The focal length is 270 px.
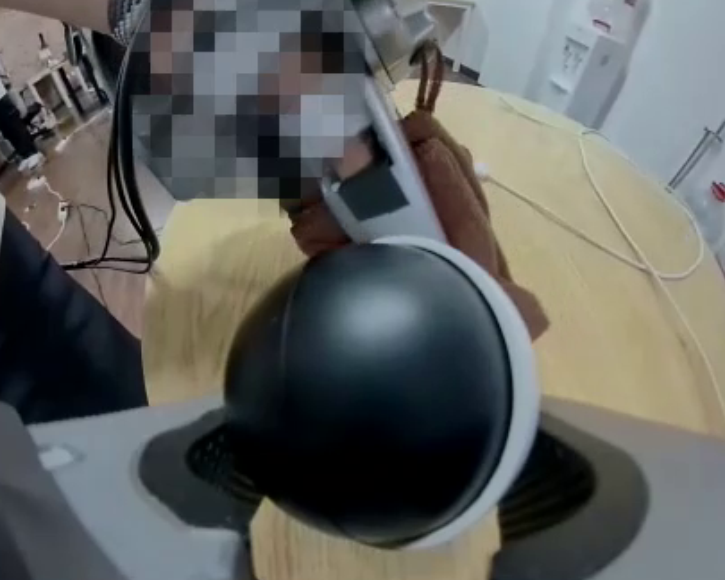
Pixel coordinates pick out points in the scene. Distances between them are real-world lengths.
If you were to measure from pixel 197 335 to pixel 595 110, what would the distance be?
6.685 ft

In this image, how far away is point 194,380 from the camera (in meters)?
0.141

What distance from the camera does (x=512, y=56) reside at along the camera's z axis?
1.317 metres

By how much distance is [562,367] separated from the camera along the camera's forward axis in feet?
0.448

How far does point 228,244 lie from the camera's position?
0.187 metres

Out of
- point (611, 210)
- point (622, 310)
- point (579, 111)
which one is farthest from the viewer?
point (579, 111)

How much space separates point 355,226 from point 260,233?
12.6 cm

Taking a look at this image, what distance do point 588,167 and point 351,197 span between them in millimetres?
331

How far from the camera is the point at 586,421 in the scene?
7.4 centimetres

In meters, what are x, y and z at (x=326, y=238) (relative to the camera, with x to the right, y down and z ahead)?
(-0.016, -0.023, 0.119)

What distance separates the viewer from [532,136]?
0.265 m

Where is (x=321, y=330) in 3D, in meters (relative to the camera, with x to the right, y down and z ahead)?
(-0.013, 0.013, 0.084)

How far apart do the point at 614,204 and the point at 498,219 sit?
0.528 feet

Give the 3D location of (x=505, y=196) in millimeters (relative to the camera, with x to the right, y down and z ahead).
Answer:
(125, -80, 207)

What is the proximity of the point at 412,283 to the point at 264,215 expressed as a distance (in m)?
0.156

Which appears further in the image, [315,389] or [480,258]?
[480,258]

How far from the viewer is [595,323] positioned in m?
0.148

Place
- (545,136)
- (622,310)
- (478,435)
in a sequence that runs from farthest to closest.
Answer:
(545,136) > (622,310) > (478,435)

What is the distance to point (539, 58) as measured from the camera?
113.8cm

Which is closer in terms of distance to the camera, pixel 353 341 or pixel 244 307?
pixel 353 341

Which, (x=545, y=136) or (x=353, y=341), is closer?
(x=353, y=341)

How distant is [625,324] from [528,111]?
336 mm

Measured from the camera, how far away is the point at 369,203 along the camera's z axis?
83mm
